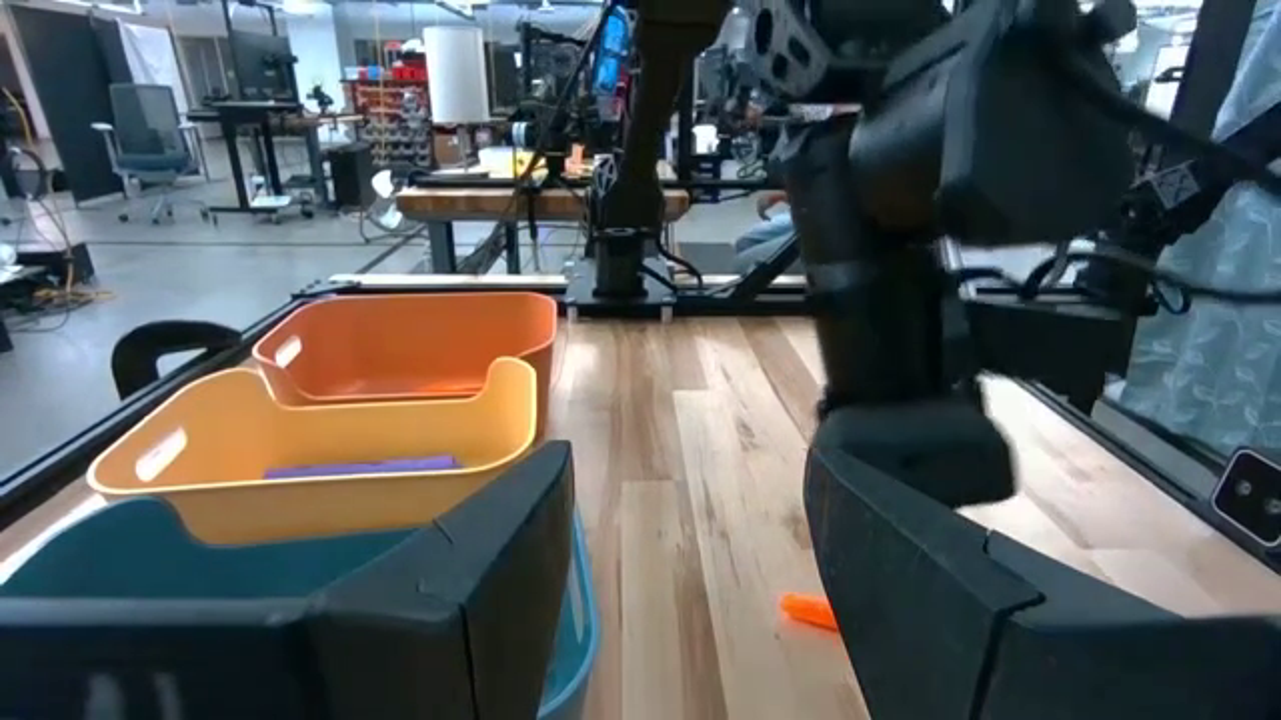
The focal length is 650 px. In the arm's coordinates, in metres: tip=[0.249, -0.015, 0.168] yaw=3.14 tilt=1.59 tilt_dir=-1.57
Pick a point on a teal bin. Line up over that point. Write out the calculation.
Teal bin: pixel (127, 553)
Spot straight below the gripper: below the picture
Gap right in the picture ≈ -0.236 m
Gap up in the picture ≈ 0.141 m
Picture right, in the arm's axes = (cos(yaw), sin(yaw)) = (cos(3.14), sin(3.14)) = (-1.000, 0.002)
Picture up, in the arm's axes = (-sin(yaw), cos(yaw)) = (-0.002, -1.000)
Move = gap right × picture right + gap up × picture up = -0.236 × (-1.000, 0.002) + 0.141 × (-0.002, -1.000) = (0.236, -0.141) m
Target = tip + move = (0.249, -0.015) + (0.236, -0.141) = (0.485, -0.156) m
Distance to move = √(0.236² + (-0.141)²) = 0.275 m
Lined up already (within 0.02 m)? 0.275 ≥ 0.02, so no
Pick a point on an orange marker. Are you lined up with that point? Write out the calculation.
Orange marker: pixel (807, 609)
Spot straight below the gripper: below the picture
Gap right in the picture ≈ 0.073 m
Gap up in the picture ≈ 0.175 m
Picture right, in the arm's axes = (cos(yaw), sin(yaw)) = (cos(3.14), sin(3.14)) = (-1.000, 0.002)
Picture up, in the arm's axes = (-sin(yaw), cos(yaw)) = (-0.002, -1.000)
Move = gap right × picture right + gap up × picture up = 0.073 × (-1.000, 0.002) + 0.175 × (-0.002, -1.000) = (-0.073, -0.175) m
Target = tip + move = (0.249, -0.015) + (-0.073, -0.175) = (0.176, -0.190) m
Distance to move = √((-0.073)² + (-0.175)²) = 0.190 m
Lined up (within 0.02 m)? 0.190 ≥ 0.02, so no
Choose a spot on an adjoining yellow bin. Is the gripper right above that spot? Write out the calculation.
Adjoining yellow bin: pixel (221, 437)
Spot straight below the gripper: below the picture
Gap right in the picture ≈ -0.264 m
Gap up in the picture ≈ 0.252 m
Picture right, in the arm's axes = (cos(yaw), sin(yaw)) = (cos(3.14), sin(3.14)) = (-1.000, 0.002)
Picture up, in the arm's axes = (-sin(yaw), cos(yaw)) = (-0.002, -1.000)
Move = gap right × picture right + gap up × picture up = -0.264 × (-1.000, 0.002) + 0.252 × (-0.002, -1.000) = (0.263, -0.253) m
Target = tip + move = (0.249, -0.015) + (0.263, -0.253) = (0.512, -0.268) m
Distance to move = √(0.263² + (-0.253)²) = 0.365 m
Lined up (within 0.02 m)? 0.365 ≥ 0.02, so no
